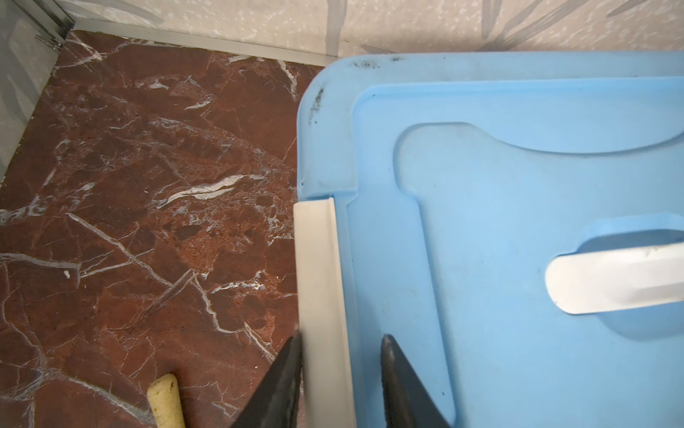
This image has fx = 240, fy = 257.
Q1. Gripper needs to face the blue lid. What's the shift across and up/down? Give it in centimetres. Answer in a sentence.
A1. To center the blue lid on the tool axis, the gripper moves 7.9 cm to the right and 5.3 cm up.

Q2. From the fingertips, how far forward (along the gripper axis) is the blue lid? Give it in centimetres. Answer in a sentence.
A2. Counting only the direction the gripper points, the blue lid is ahead of the jaw tips by 6.1 cm.

